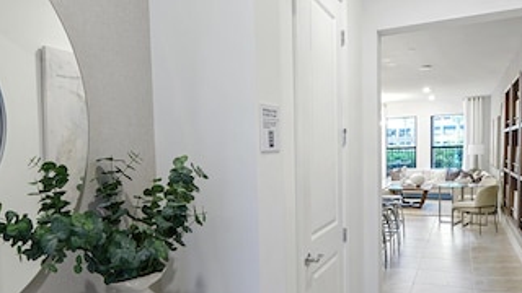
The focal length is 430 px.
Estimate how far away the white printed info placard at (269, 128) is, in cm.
141.9
